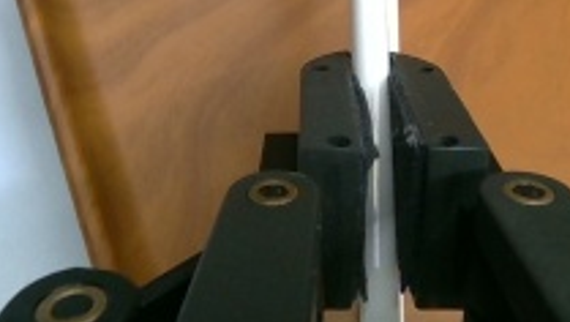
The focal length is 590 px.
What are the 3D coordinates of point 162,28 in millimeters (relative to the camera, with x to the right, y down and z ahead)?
(-23, -25, 111)

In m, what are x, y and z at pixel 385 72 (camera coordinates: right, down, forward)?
(0.017, -0.015, 0.099)

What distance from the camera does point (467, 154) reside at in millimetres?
76

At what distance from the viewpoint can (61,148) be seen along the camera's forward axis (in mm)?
98

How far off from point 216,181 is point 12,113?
0.039 meters

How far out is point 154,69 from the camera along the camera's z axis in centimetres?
10.9

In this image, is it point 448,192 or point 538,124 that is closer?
point 448,192

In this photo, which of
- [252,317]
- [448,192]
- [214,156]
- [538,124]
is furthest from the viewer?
[538,124]

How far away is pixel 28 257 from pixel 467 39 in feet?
0.322

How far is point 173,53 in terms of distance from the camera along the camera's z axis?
11.0 centimetres

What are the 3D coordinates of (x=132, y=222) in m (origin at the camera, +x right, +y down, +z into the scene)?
(-0.026, 0.010, 0.104)

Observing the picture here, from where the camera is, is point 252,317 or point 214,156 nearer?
point 252,317

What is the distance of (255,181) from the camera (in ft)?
0.251

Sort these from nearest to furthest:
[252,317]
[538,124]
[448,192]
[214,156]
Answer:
1. [252,317]
2. [448,192]
3. [214,156]
4. [538,124]

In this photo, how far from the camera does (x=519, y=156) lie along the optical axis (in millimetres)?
126

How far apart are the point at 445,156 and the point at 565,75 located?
77 millimetres

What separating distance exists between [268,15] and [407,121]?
46 millimetres

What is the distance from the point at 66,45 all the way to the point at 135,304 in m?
0.060

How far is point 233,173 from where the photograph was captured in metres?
0.109

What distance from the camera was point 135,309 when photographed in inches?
2.53

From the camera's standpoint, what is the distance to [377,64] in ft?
0.323

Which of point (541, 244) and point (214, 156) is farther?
point (214, 156)

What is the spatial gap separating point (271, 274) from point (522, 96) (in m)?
0.091
